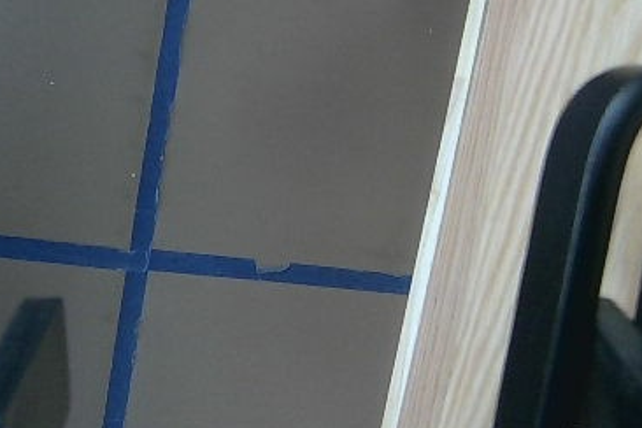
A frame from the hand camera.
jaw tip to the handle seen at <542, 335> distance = 0.045 m
